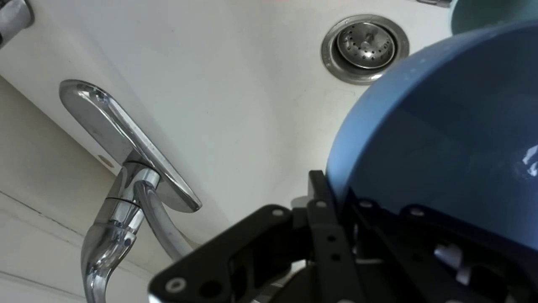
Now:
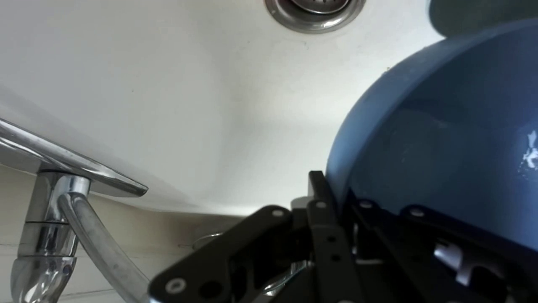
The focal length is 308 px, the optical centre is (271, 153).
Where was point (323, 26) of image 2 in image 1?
[370, 78]
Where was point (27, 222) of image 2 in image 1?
[107, 198]
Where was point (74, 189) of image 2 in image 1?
[147, 179]
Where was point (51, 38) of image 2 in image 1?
[163, 55]
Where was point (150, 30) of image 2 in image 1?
[228, 68]
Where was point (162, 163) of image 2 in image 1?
[218, 184]
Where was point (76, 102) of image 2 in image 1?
[167, 106]
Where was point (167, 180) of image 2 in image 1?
[219, 202]
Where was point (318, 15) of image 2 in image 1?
[366, 70]
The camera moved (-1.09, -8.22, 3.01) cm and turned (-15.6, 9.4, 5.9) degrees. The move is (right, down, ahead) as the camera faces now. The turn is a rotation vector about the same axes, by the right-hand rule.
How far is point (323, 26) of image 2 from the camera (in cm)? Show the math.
Match in image 1: (370, 78)
Lens distortion: small
Corrected for the turn = (370, 78) rotated by (15.6, -9.4, -5.9) degrees = (311, -23)
Parallax in y = -23 − 26 = -49 px
Pixels from centre = -23 − 153 = -176 px
Depth = (focal length × move down − pixels from centre × move ahead) / parallax = (308 × (-8.22) − (-176) × 3.01) / (-49) = (-2531.76 − (-529.76)) / (-49) = -2002 / (-49) = 40.9 cm
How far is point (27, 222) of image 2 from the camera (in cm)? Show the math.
Match in image 1: (107, 198)
Lens distortion: small
Corrected for the turn = (107, 198) rotated by (15.6, -9.4, -5.9) degrees = (39, 135)
Parallax in y = 135 − 222 = -87 px
Pixels from centre = 135 − 153 = -18 px
Depth = (focal length × move down − pixels from centre × move ahead) / parallax = (308 × (-8.22) − (-18) × 3.01) / (-87) = (-2531.76 − (-54.18)) / (-87) = -2477.58 / (-87) = 28.5 cm
